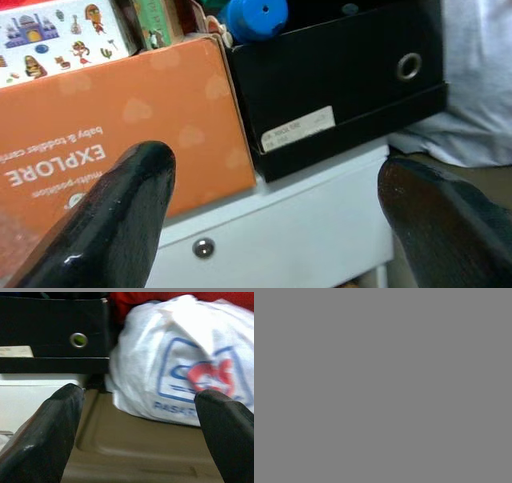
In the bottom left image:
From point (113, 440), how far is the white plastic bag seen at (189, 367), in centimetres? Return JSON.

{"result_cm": 16}

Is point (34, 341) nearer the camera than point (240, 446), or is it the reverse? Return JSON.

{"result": "point (240, 446)"}

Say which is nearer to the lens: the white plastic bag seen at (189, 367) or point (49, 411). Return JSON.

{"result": "point (49, 411)"}

